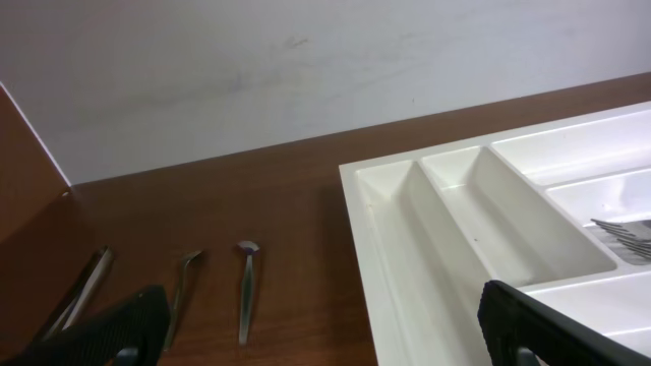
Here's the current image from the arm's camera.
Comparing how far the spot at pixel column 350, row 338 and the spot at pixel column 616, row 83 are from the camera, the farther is the spot at pixel column 616, row 83.
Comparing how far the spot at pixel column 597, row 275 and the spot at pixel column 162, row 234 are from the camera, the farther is the spot at pixel column 162, row 234.
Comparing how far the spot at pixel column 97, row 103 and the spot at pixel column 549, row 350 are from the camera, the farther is the spot at pixel column 97, row 103.
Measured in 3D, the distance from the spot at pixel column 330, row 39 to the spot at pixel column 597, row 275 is 47cm.
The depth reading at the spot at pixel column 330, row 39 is 54cm.
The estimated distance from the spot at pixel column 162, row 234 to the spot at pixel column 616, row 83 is 78cm.
